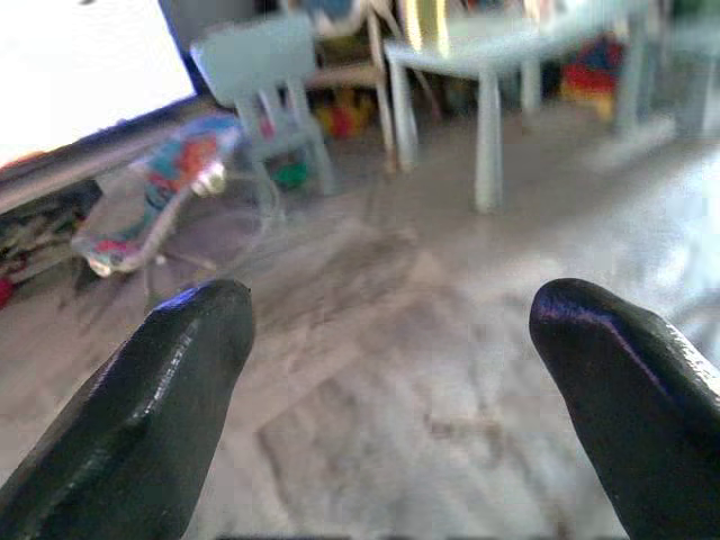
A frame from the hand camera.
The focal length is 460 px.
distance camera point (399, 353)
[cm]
approximately 108.3 cm
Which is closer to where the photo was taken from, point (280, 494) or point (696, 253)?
point (280, 494)
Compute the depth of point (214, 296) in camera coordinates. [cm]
approximately 8.4 cm
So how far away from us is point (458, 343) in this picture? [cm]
approximately 107.0 cm
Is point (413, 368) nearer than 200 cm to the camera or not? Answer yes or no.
yes
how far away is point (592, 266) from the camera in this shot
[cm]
approximately 118.3 cm
